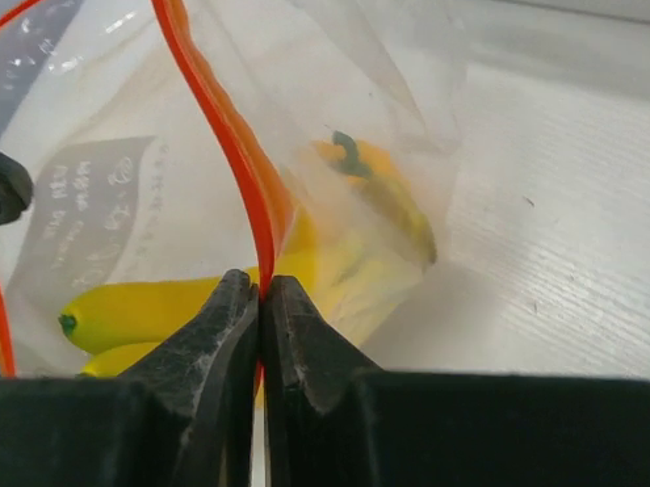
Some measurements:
[INFO] the surface at (314, 391) z distance from camera: 7.3 centimetres
[INFO] distance to the surface at (533, 198) minus distance to the surface at (11, 163): 16.9 centimetres
[INFO] farther from lens, the surface at (347, 373) or the surface at (206, 318): the surface at (206, 318)
[INFO] the surface at (196, 340) depth from viewpoint: 9.5 centimetres
[INFO] camera range to the surface at (294, 355): 9.1 centimetres
